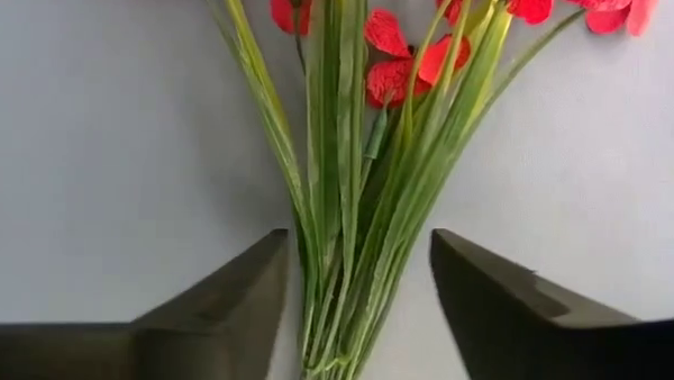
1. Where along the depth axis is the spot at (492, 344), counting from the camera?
That's 7.6 cm.
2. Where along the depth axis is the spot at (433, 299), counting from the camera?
That's 12.9 cm.
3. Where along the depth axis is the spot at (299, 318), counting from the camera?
That's 12.3 cm.
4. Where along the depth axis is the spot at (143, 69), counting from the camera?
That's 10.6 cm.
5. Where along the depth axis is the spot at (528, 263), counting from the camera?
That's 13.2 cm.
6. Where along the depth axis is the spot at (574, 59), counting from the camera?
That's 12.2 cm.
